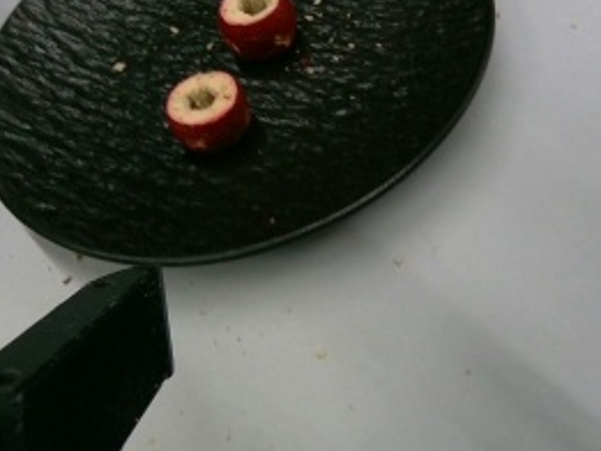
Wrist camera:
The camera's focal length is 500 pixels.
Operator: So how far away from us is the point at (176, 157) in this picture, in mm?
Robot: 194 mm
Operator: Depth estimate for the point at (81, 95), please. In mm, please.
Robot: 221 mm
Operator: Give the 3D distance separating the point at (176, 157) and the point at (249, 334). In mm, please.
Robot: 74 mm
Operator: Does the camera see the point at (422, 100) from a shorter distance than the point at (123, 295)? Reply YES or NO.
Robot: NO
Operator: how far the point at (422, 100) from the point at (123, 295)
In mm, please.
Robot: 126 mm
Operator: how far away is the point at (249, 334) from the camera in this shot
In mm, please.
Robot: 164 mm
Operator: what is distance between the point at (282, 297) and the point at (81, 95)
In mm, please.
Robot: 127 mm
